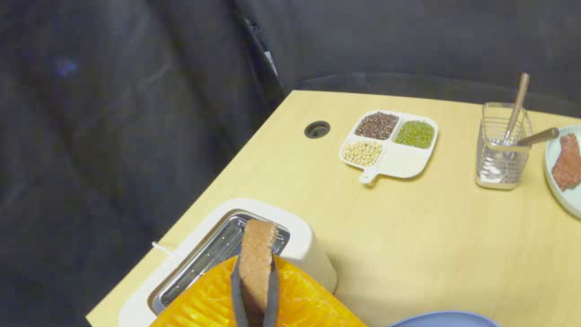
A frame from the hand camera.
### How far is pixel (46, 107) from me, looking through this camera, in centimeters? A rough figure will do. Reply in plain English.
The estimated depth of pixel (46, 107) from the camera is 42 centimeters.

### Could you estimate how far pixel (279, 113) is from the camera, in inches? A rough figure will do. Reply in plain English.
In this image, the depth of pixel (279, 113) is roughly 28 inches.

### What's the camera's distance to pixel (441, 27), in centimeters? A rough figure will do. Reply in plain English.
Looking through the camera, pixel (441, 27) is about 53 centimeters away.

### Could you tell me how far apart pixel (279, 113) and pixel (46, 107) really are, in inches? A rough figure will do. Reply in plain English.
The real-world distance between pixel (279, 113) and pixel (46, 107) is approximately 21 inches.

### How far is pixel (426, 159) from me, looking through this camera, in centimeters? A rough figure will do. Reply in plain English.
Pixel (426, 159) appears at a camera distance of 44 centimeters.

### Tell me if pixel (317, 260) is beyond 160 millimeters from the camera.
yes

